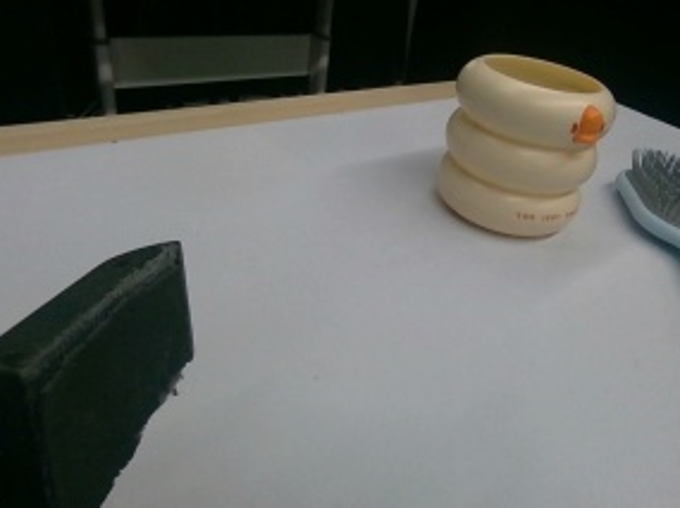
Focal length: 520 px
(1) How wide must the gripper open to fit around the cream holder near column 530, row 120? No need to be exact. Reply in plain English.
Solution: It measures about 10 cm.
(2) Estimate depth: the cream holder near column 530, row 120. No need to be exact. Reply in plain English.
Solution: Looks like 30 cm.
